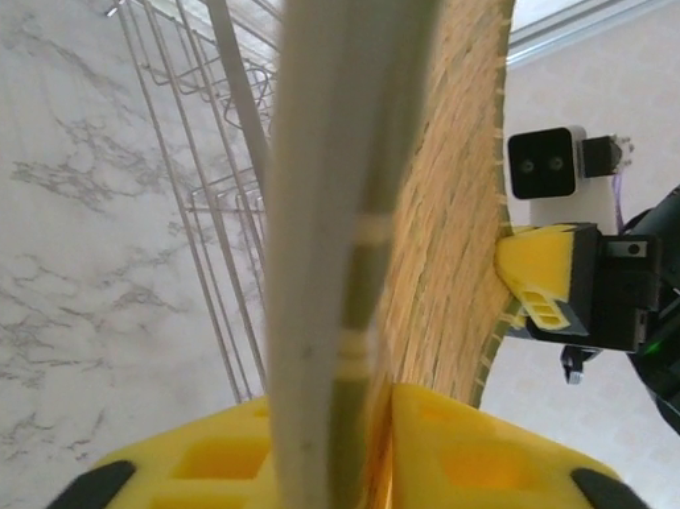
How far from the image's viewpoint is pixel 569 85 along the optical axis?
28.84 inches

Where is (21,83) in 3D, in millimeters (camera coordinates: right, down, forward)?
(-185, -99, 300)

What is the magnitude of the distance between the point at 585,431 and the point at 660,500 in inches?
5.08

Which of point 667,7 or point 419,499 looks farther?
point 667,7

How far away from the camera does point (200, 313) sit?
0.384 m

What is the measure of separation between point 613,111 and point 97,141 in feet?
2.203

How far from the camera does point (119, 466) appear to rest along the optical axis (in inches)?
2.55

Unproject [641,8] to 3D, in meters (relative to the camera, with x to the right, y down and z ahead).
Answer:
(0.407, -0.333, 0.682)

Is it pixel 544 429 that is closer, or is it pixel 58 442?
pixel 58 442

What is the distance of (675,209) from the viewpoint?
32.8cm

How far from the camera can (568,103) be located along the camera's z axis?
73.4cm

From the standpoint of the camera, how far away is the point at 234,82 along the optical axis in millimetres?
312

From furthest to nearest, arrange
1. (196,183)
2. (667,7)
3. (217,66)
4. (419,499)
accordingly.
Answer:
(667,7) > (217,66) > (196,183) > (419,499)

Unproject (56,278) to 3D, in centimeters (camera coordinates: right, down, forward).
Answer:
(-15.4, 1.3, 28.1)

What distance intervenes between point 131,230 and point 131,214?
0.48 inches

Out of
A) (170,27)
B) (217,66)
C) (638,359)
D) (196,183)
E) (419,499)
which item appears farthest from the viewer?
(217,66)

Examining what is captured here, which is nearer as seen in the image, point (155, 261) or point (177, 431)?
point (177, 431)

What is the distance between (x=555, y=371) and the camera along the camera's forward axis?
2.466 feet

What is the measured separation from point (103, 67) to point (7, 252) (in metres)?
0.170

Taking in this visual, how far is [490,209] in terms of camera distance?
0.227 meters

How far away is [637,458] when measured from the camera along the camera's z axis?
0.716 metres

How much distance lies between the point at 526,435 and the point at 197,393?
0.315 m

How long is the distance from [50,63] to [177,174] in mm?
116
